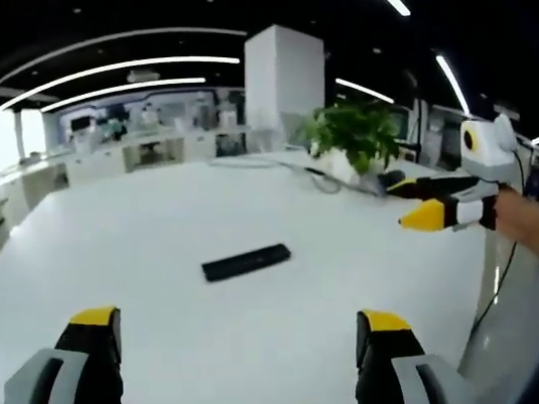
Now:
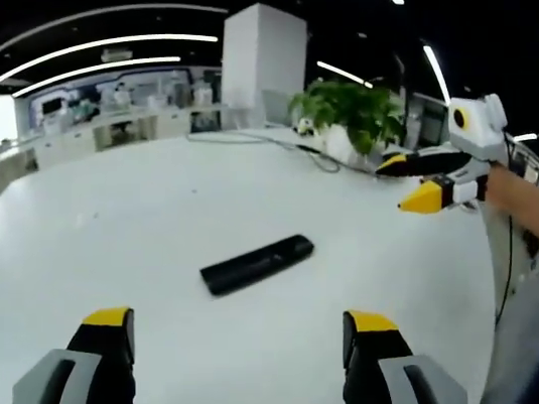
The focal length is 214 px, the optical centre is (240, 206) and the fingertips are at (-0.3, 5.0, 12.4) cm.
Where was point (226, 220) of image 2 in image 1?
[228, 231]
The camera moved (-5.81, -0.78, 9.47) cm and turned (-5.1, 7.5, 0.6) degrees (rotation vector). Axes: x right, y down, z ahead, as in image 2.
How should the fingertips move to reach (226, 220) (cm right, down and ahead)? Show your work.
Same point in image 1: (228, 231)
Lens distortion: small
Corrected for the turn = (228, 231) rotated by (5.1, -7.5, -0.6) degrees = (200, 212)
Disparity in x = 200 - 226 = -26 px
Pixels from centre = 200 - 240 = -40 px
Depth = (focal length * move right - pixels from centre * move ahead) / disparity = (214 * (-5.81) - (-40) * 9.47) / (-26) = (-1243.34 - (-378.8)) / (-26) = -864.54 / (-26) = 33.3 cm
Right of the camera = (x - centre x) * depth / focal length = (226 - 240) * 33.3 / 214 = -2.2 cm
Down from the camera = (y - centre y) * depth / focal length = (220 - 206) * 33.3 / 214 = 2.2 cm
Offset = (right, down, depth) - fingertips = (-2.2, 2.2, 33.3) - (-0.3, 5.0, 12.4) = (-1.9, -2.8, 20.9) cm
Would closing now pinch that exact spot? no
